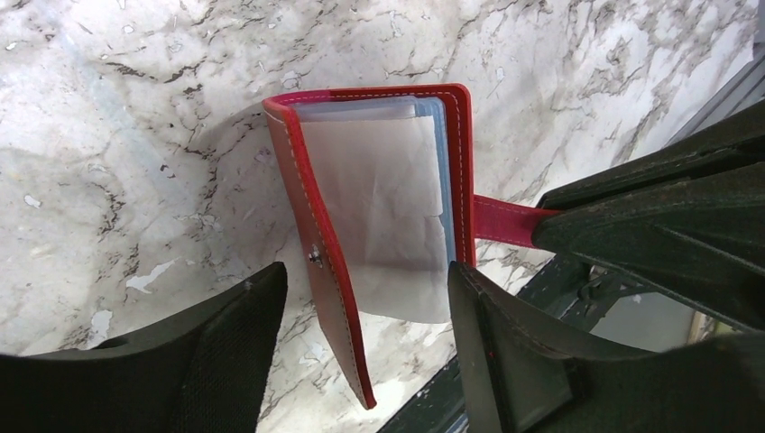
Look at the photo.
Prompt: How far do I shift left or right to line up with the red card holder @ (502, 221)? Measure in centimeters. Roughly is fine. Answer in JSON. Count left as positive.
Response: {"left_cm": -5}

Prompt: Along the gripper's pointing direction, how far is the fingertip plane from the red card holder @ (502, 221)? Measure in centimeters. Roughly is fine. Answer in JSON.
Response: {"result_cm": 1}

